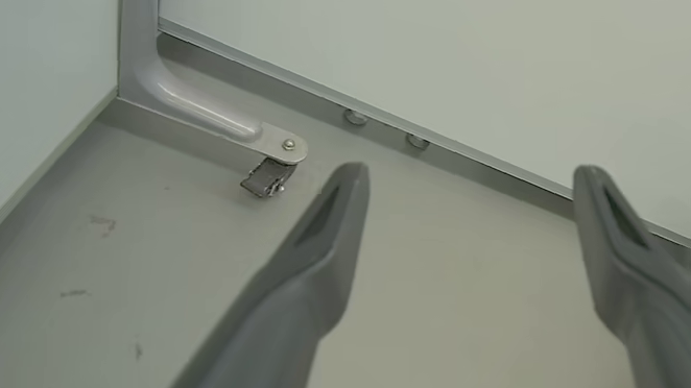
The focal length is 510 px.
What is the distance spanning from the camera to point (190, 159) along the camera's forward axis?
664 millimetres

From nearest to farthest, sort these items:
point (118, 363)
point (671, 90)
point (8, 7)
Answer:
point (8, 7) < point (118, 363) < point (671, 90)

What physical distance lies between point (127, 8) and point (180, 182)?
21.1 centimetres

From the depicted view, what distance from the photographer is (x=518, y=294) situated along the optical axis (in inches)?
27.05

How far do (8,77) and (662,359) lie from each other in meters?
0.443

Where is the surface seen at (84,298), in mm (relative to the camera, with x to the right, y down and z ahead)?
(-238, 96, 537)

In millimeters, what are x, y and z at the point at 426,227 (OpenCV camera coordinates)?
(114, 47, 711)

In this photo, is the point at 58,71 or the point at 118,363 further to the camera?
the point at 118,363

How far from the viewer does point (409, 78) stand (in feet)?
2.137

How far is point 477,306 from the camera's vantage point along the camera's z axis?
2.149 feet

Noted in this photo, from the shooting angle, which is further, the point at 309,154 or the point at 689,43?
the point at 309,154

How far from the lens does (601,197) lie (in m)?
0.089

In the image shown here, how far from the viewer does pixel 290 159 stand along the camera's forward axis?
615mm

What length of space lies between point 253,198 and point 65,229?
0.188 metres

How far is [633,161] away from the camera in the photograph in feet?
2.191

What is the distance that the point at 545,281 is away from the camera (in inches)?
28.21

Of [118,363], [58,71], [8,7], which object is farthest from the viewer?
[118,363]

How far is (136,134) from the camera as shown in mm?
662

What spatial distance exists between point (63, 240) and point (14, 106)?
184 mm

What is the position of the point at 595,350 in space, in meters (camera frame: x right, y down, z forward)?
(0.343, 0.220, 0.666)

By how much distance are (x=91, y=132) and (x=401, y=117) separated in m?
0.369

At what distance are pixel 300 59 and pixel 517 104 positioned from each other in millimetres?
289

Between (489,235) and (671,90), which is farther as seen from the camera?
(489,235)
